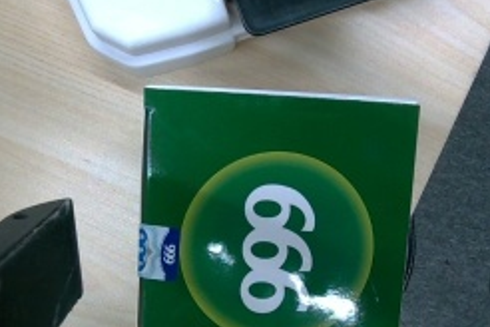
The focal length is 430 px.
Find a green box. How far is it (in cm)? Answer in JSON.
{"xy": [277, 180], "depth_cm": 11.7}
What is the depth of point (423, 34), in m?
0.191
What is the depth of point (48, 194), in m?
0.192
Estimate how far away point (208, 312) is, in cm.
12.1
